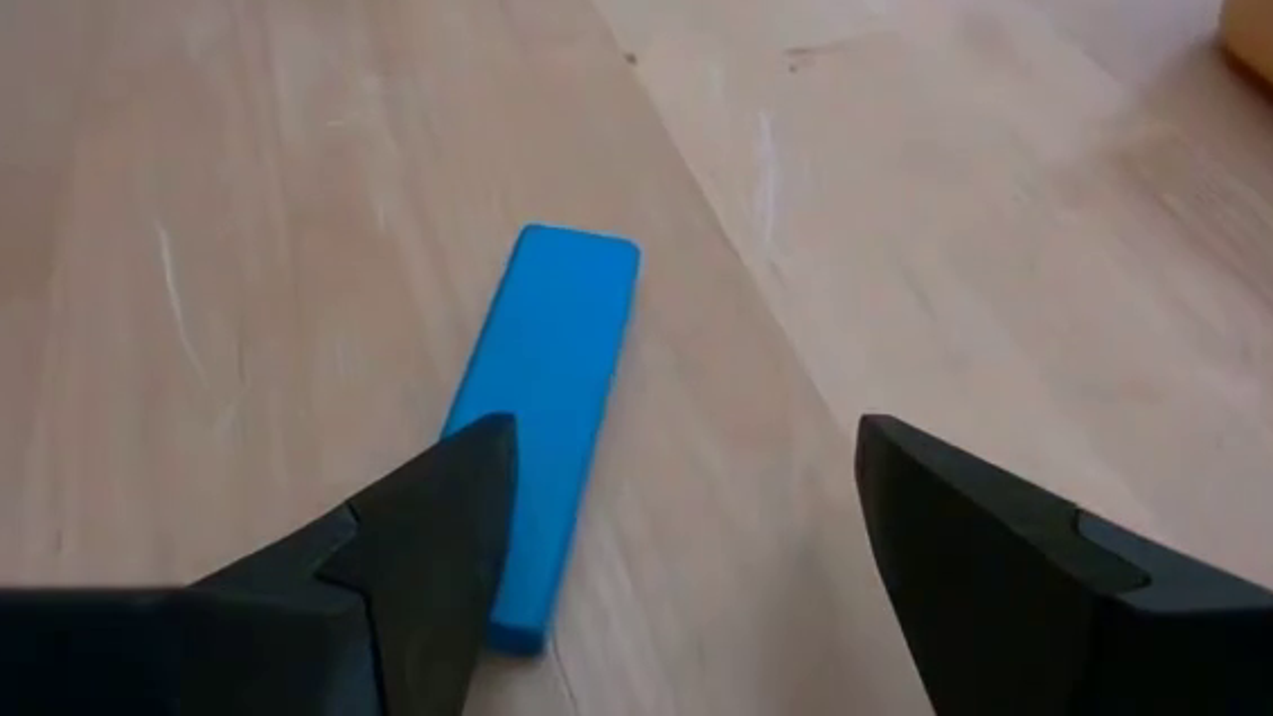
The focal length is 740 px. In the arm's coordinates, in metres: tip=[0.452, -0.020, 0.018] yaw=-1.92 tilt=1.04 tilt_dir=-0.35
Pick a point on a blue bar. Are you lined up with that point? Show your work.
Blue bar: pixel (548, 422)
Spot straight below the gripper: (676, 511)
Error right in the image ≈ -0.023 m
Error up in the image ≈ 0.010 m
Image right, in the arm's axes = (cos(yaw), sin(yaw)) = (cos(-1.92), sin(-1.92)) = (-0.342, -0.940)
Image up, in the arm's axes = (-sin(yaw), cos(yaw)) = (0.940, -0.342)
Move = error right · image right + error up · image up = -0.023 · (-0.342, -0.940) + 0.010 · (0.940, -0.342) = (0.017, 0.018) m
New position = tip + move = (0.452, -0.020) + (0.017, 0.018) = (0.469, -0.002) m
Length of the move = √(0.017² + 0.018²) = 0.025 m
Lined up (within 0.02 m)? 0.025 ≥ 0.02, so no
